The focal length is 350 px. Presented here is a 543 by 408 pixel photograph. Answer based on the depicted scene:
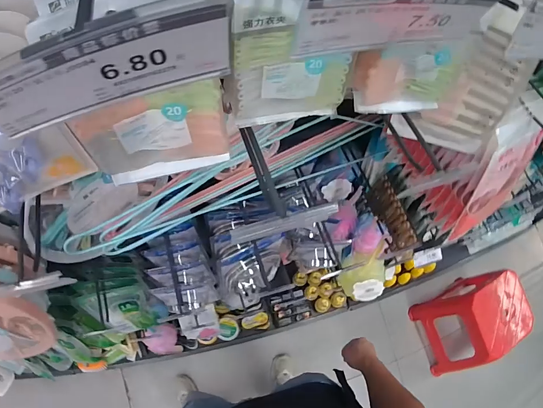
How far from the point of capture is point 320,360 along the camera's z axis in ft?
4.67

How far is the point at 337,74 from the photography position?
0.29 metres

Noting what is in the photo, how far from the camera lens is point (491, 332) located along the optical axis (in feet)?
3.61

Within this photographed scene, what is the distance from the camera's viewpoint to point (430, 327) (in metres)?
1.39

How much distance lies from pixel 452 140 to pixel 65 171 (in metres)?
0.48

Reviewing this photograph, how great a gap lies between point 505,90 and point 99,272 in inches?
33.80

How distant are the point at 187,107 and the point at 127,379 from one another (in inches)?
59.91

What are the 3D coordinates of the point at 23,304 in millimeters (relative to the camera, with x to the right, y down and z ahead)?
(-371, 154, 421)

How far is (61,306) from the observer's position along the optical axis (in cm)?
74.1

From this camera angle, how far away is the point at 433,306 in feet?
4.82

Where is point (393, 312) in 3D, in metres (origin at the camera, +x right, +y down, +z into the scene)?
(0.571, 0.489, 1.503)

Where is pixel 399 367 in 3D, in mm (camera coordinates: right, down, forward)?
(631, 770, 1485)

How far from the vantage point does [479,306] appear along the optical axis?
1.13 meters

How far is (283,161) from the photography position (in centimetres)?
70.0

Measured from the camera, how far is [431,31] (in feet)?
0.46
